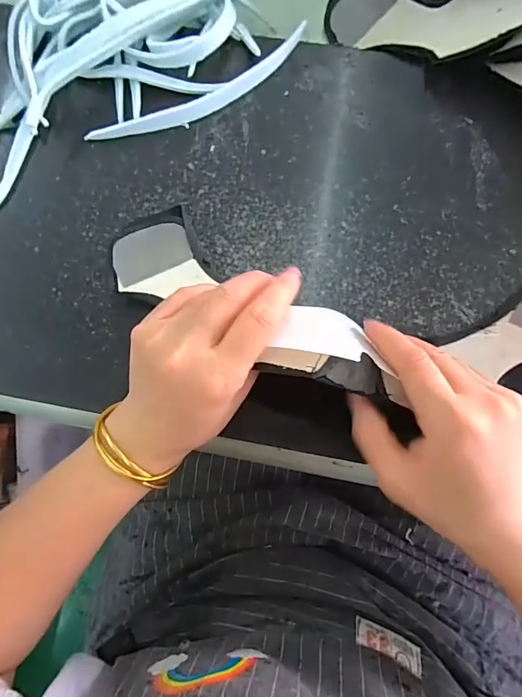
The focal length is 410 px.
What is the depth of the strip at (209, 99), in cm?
30.7
